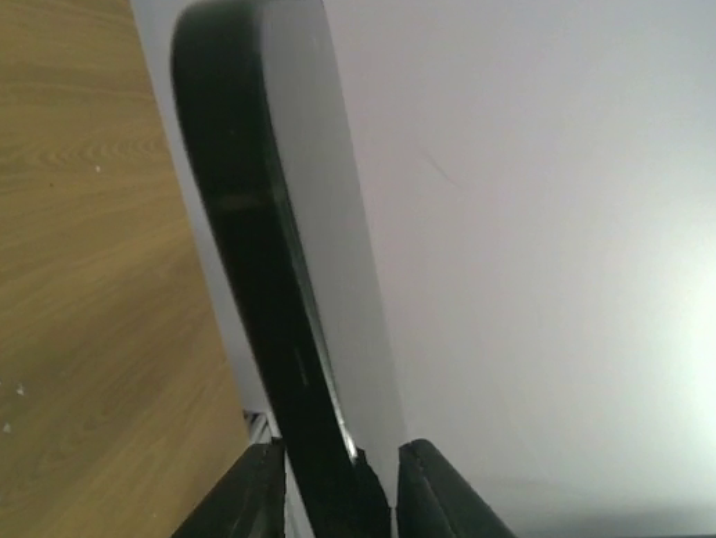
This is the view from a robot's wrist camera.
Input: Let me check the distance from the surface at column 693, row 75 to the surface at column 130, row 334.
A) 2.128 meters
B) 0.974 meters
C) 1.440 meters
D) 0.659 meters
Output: D)
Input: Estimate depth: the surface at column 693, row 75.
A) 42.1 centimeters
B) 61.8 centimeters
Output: B)
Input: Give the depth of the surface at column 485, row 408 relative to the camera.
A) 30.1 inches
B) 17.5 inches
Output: A)
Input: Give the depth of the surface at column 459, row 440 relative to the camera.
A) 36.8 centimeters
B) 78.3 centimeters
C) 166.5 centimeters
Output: B)
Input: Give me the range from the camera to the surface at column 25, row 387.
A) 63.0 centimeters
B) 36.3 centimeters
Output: B)
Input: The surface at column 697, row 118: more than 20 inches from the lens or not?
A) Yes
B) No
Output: A)
